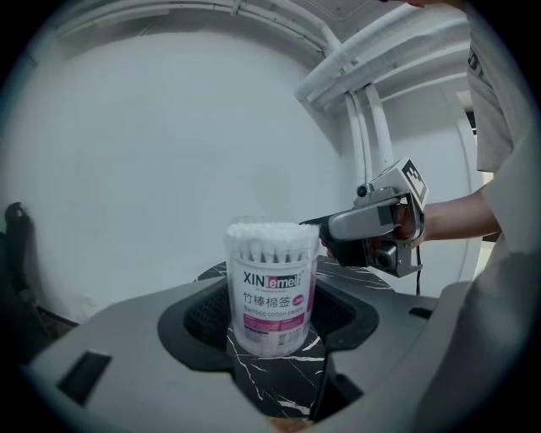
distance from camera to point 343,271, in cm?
58.4 cm

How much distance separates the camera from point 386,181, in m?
0.146 m

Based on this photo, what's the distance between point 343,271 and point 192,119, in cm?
125.8 cm

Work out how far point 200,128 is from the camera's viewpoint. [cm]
65.3 cm

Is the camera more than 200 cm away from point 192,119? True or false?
false

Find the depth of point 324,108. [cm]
113.7 cm

